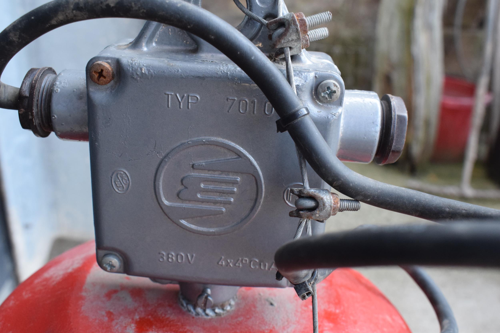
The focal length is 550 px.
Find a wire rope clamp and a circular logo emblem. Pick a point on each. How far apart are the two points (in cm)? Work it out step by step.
Wire rope clamp: pixel (321, 207), depth ≈ 26.4 cm
Circular logo emblem: pixel (209, 185), depth ≈ 28.6 cm
Difference across the image ≈ 5.6 cm
Depth difference = 28.6 − 26.4 = 2.2 cm
Total distance = √(difference across the image² + depth difference²) = √(5.6² + 2.2²) = 6.0 cm
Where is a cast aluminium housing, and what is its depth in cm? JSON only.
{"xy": [202, 160], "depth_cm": 28.2}
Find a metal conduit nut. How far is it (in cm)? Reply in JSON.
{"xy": [36, 101], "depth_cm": 28.8}
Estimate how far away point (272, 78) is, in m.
0.255
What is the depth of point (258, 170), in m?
0.281
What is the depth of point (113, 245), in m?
0.297
